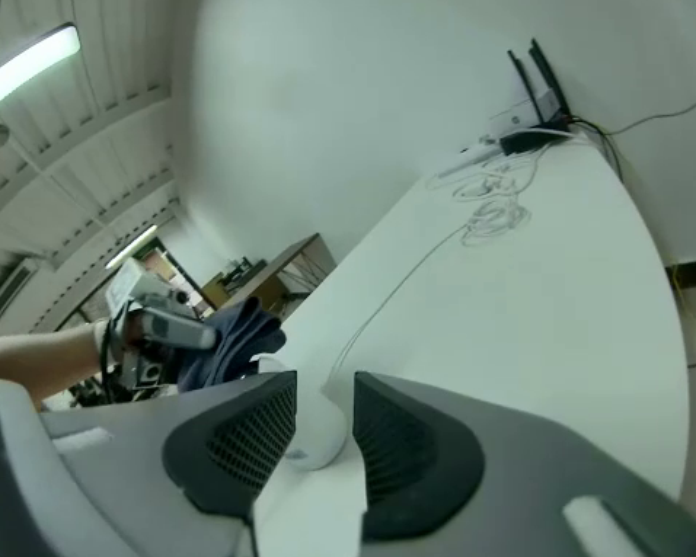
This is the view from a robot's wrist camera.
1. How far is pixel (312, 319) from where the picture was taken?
17.6 in.
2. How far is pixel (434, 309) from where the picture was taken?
10.4 in.
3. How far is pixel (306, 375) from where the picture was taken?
12.2 in.
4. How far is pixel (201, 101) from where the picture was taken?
47.3 in.
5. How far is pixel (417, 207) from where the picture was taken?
23.4 in.
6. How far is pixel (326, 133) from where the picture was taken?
37.9 in.
